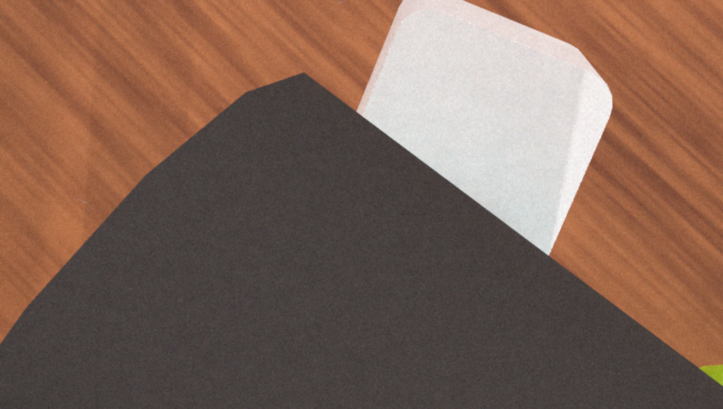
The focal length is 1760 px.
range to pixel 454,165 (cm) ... 36.8
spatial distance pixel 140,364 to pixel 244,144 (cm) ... 3.2
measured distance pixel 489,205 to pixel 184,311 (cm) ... 17.3
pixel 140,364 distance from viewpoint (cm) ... 20.1
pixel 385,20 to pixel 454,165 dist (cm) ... 37.3
